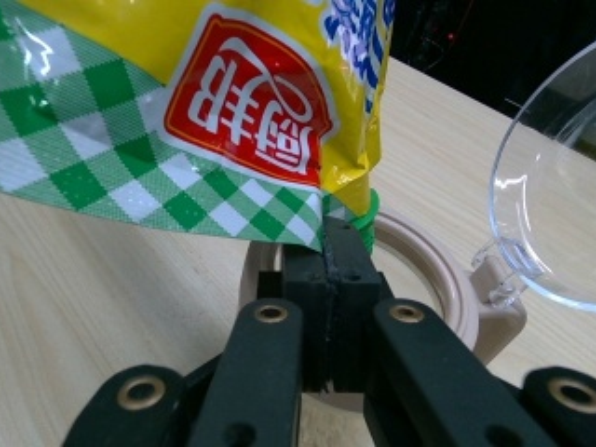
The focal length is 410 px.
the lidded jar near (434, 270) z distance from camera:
6 in.
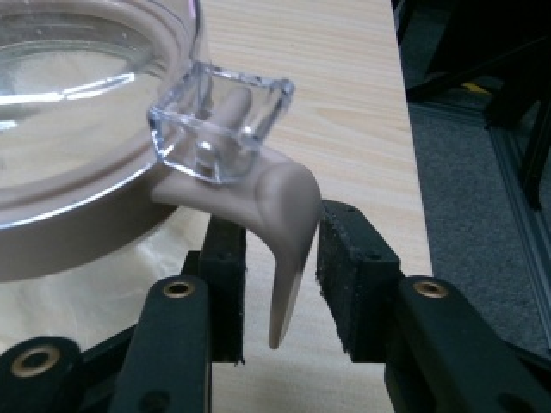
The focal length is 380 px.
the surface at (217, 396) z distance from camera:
5 in.
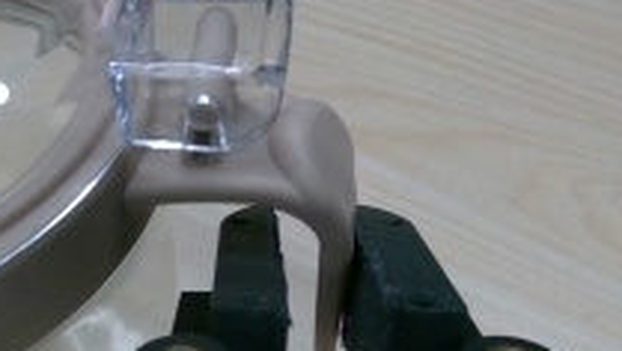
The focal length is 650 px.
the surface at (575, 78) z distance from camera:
10 in.
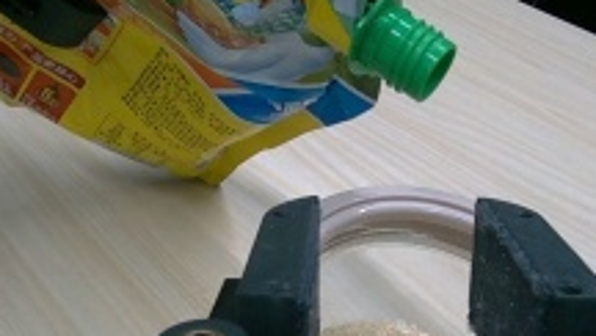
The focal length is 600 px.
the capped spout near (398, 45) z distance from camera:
7 in.
